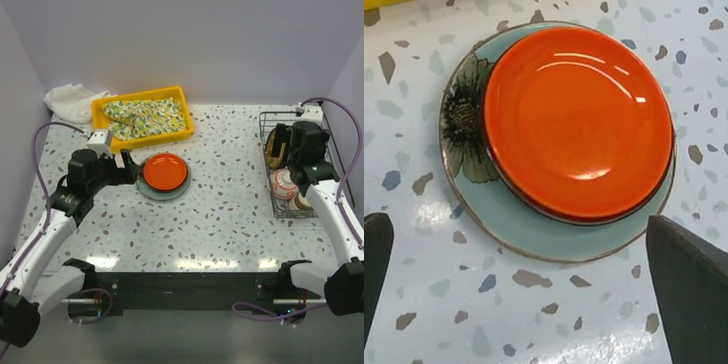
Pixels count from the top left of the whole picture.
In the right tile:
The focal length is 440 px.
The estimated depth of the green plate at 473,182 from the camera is 12.8 inches.
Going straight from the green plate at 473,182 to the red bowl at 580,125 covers 3.7 inches.
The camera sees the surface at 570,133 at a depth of 13.4 inches.
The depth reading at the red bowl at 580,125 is 13.6 inches.
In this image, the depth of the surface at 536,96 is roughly 13.3 inches.
